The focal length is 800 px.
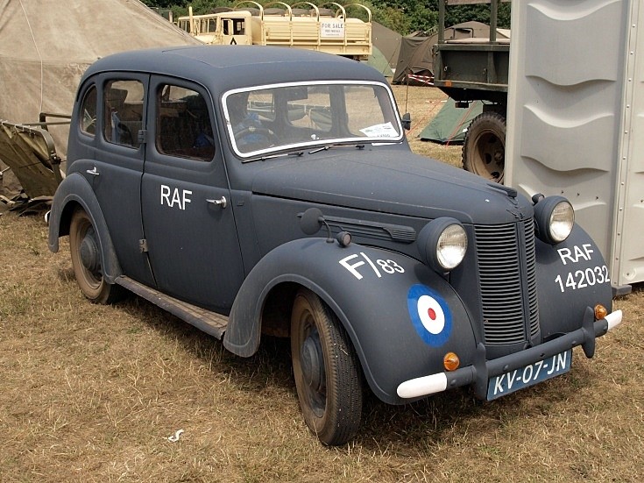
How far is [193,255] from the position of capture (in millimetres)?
4453

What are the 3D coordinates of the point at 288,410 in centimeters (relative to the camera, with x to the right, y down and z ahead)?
(-16, 83, 393)

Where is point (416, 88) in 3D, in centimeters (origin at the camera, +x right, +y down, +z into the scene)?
(274, -441, 2308)

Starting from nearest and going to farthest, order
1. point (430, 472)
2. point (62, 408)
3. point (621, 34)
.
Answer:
point (430, 472), point (62, 408), point (621, 34)

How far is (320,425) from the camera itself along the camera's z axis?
3.57 metres

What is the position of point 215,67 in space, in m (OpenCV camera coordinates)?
(-0.58, -0.94, 4.33)

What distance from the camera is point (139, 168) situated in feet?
15.6

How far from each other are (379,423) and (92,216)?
2.49 m

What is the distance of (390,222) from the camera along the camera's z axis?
3.59 metres

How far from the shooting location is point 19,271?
21.5ft

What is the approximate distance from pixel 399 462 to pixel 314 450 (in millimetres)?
375

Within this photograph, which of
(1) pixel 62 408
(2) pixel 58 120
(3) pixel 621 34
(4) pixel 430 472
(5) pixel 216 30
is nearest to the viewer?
(4) pixel 430 472

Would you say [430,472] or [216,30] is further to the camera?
[216,30]

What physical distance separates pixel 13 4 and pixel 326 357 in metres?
8.03

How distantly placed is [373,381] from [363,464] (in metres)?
0.47

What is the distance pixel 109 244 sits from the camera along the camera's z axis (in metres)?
5.15

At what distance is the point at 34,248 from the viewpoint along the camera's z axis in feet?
23.6

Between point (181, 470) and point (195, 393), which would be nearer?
point (181, 470)

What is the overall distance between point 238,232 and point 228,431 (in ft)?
3.34

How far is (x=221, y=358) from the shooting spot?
4555 millimetres

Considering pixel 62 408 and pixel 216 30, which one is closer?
pixel 62 408

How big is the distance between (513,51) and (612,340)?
2.40 metres

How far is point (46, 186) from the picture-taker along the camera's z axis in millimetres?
8039
